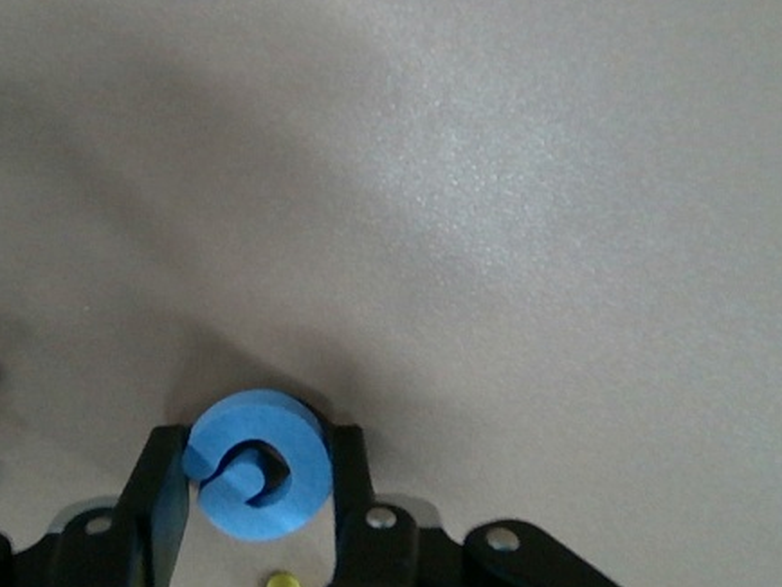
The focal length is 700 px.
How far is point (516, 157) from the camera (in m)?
0.146
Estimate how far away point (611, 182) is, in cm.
14.8
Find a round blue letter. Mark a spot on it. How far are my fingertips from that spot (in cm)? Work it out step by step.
Where the fingertips would meet: at (257, 461), depth ≈ 16.4 cm
Round blue letter: at (256, 463), depth ≈ 14.4 cm
Ahead = object depth - fingertip depth = 14.4 - 16.4 = -2.0 cm
Right of the fingertips ≈ 0.1 cm
Down from the fingertips ≈ -0.7 cm
Distance = sqrt(ahead^2 + right^2 + down^2) = sqrt((-2.0)^2 + 0.1^2 + (-0.7)^2) = 2.1 cm
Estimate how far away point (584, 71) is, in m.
0.144
